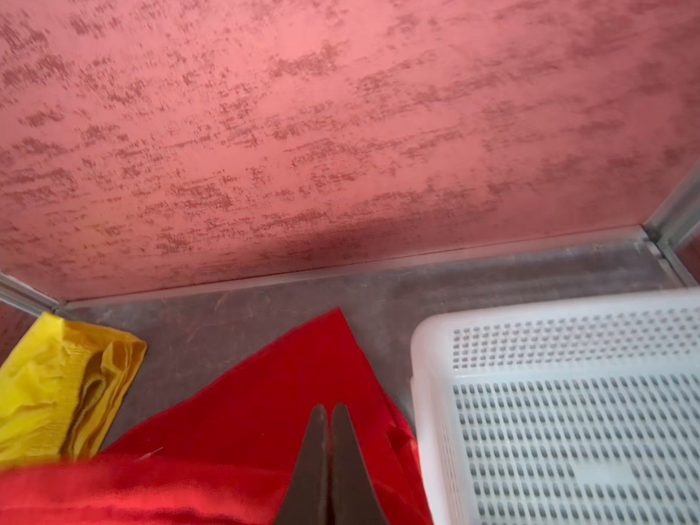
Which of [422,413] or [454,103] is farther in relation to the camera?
[454,103]

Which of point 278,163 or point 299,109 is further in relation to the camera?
point 278,163

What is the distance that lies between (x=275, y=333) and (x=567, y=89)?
0.476 metres

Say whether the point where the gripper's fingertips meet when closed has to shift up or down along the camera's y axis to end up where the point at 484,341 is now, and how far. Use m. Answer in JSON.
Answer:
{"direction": "down", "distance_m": 0.037}

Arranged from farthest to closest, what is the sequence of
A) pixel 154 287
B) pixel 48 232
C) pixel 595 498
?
pixel 154 287 > pixel 48 232 > pixel 595 498

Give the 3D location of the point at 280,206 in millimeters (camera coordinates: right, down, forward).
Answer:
(-104, -77, 426)

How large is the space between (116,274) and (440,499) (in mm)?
655

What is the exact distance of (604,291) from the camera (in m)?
0.432

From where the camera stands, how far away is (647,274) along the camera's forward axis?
435mm

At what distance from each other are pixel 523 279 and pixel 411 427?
259 mm

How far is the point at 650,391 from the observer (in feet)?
1.175

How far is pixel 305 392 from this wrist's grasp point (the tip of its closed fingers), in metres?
0.353

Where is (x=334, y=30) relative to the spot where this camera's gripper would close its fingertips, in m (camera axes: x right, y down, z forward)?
(-0.005, -0.243, 0.165)

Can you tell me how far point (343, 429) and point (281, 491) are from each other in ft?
0.352

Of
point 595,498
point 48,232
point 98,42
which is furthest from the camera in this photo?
point 48,232

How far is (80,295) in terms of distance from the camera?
63.1 centimetres

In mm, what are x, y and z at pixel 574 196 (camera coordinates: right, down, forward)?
(311, -87, 441)

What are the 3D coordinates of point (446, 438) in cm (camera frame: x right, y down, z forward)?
(10.3, 17.8, 33.3)

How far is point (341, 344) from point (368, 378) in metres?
0.063

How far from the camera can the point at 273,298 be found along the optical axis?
0.527 meters

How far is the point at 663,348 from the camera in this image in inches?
13.95

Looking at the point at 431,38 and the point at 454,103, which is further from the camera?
the point at 454,103

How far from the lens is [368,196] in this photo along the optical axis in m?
0.419

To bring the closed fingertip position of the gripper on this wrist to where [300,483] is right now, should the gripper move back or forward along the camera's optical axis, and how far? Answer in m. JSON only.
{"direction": "back", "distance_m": 0.030}

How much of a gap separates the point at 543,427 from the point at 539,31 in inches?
14.97

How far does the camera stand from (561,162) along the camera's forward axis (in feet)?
1.290

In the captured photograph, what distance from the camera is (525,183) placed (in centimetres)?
41.6
